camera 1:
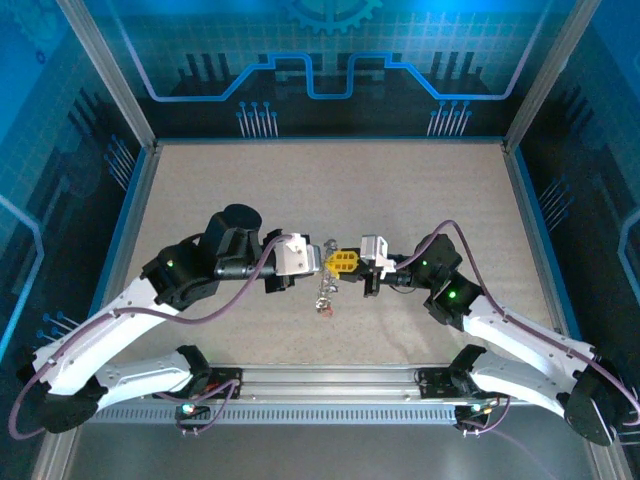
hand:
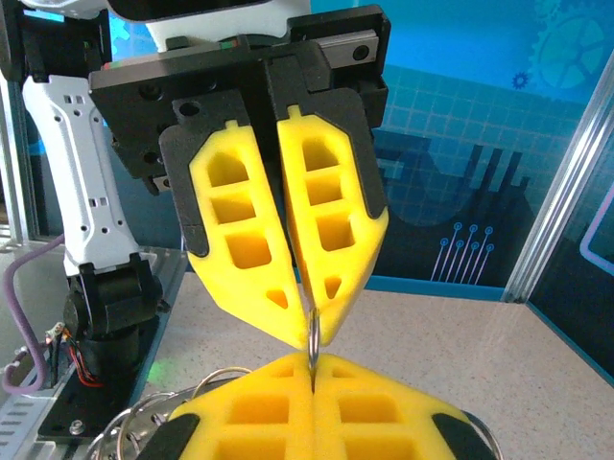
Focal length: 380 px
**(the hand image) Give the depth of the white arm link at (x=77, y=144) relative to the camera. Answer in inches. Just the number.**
14.0

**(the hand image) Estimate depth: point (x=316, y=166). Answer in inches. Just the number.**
4.5

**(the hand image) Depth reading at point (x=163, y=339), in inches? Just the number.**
20.3

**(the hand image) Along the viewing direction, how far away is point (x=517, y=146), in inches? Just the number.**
28.8

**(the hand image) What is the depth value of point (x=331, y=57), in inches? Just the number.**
5.1

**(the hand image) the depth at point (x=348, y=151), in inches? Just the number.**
4.2

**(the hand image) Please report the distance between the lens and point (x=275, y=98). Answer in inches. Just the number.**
4.3

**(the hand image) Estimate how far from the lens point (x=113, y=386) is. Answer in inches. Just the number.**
16.6

